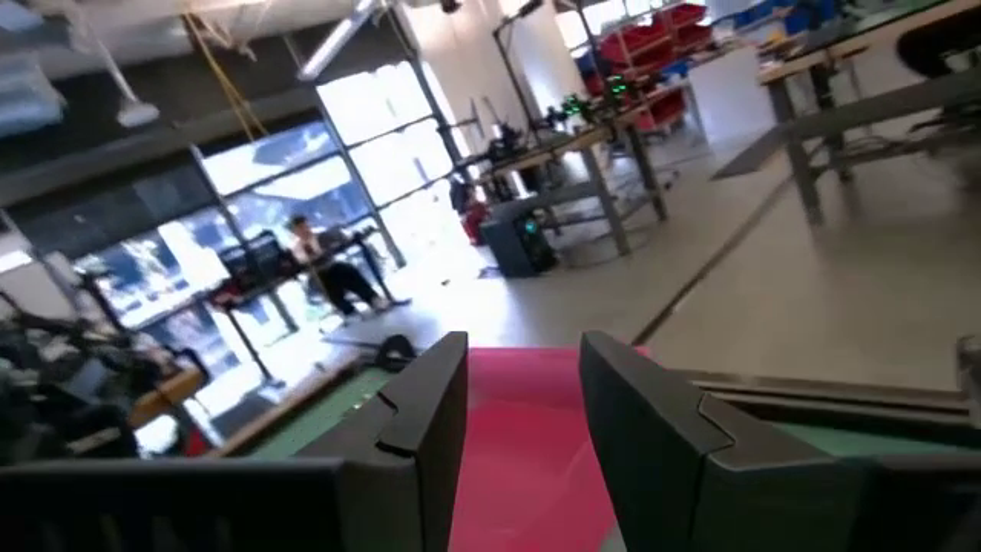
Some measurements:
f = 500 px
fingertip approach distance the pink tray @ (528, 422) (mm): 309
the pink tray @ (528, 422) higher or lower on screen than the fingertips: lower
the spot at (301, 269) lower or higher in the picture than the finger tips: higher
